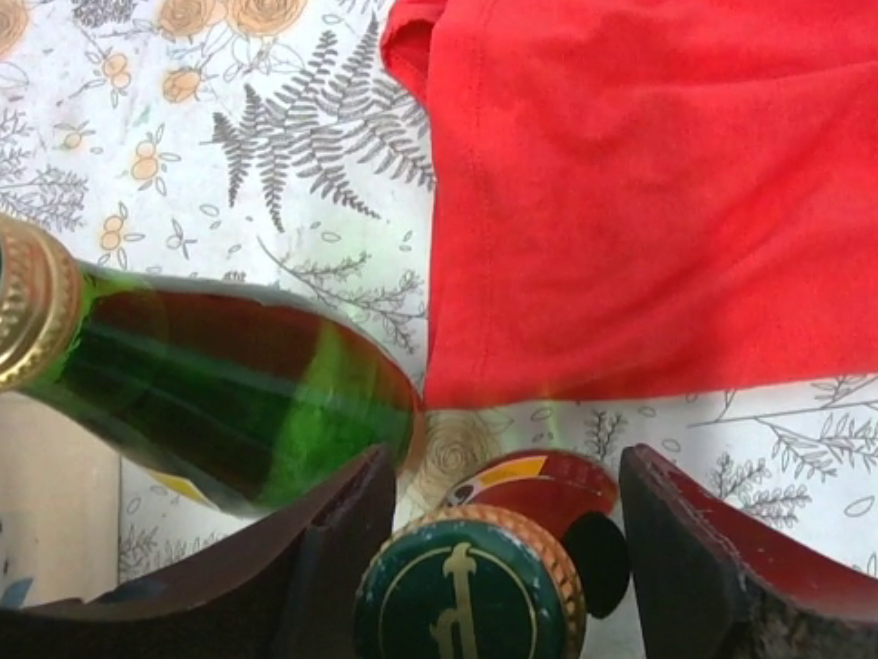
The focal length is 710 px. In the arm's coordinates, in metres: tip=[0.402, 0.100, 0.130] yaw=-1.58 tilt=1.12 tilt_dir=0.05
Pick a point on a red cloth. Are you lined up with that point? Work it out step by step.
Red cloth: pixel (741, 158)
Where the gripper would land, going straight down: (556, 503)
Error right in the image ≈ 0.074 m
Error up in the image ≈ 0.126 m
Image right, in the arm's axes = (cos(yaw), sin(yaw)) = (cos(-1.58), sin(-1.58)) = (-0.009, -1.000)
Image up, in the arm's axes = (-sin(yaw), cos(yaw)) = (1.000, -0.009)
Move = error right × image right + error up × image up = 0.074 × (-0.009, -1.000) + 0.126 × (1.000, -0.009) = (0.125, -0.075) m
Goal = tip + move = (0.402, 0.100) + (0.125, -0.075) = (0.527, 0.025) m
Distance to move = √(0.125² + (-0.075)²) = 0.146 m
Lined up (within 0.02 m)? 0.146 ≥ 0.02, so no
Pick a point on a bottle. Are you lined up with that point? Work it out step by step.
Bottle: pixel (224, 385)
Where the gripper would land, going straight down: (556, 503)
Error right in the image ≈ -0.061 m
Error up in the image ≈ 0.017 m
Image right, in the arm's axes = (cos(yaw), sin(yaw)) = (cos(-1.58), sin(-1.58)) = (-0.009, -1.000)
Image up, in the arm's axes = (-sin(yaw), cos(yaw)) = (1.000, -0.009)
Move = error right × image right + error up × image up = -0.061 × (-0.009, -1.000) + 0.017 × (1.000, -0.009) = (0.018, 0.061) m
Goal = tip + move = (0.402, 0.100) + (0.018, 0.061) = (0.420, 0.161) m
Distance to move = √(0.018² + 0.061²) = 0.064 m
Lined up (within 0.02 m)? 0.064 ≥ 0.02, so no
